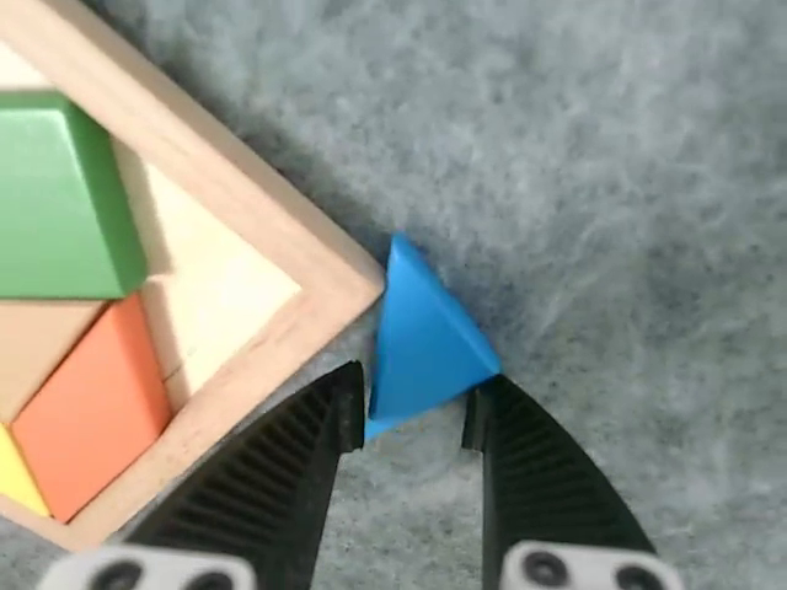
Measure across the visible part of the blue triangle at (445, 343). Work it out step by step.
Real size ≈ 2.4 cm
Endpoints: (377, 335), (492, 349)
Size in pixels = sqrt((492 - 377)^2 + (349 - 335)^2) = 116 px
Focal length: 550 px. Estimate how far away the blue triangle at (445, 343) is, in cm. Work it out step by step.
Distance from the camera = focal length * real size / size in pixels = 550 * 2.4 / 116 = 11.4 cm
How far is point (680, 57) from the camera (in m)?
0.087
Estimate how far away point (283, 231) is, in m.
0.098
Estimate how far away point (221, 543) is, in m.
0.078
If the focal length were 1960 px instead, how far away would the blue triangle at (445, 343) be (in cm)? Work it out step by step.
Distance from the camera = focal length * real size / size in pixels = 1960 * 2.4 / 116 = 40.6 cm
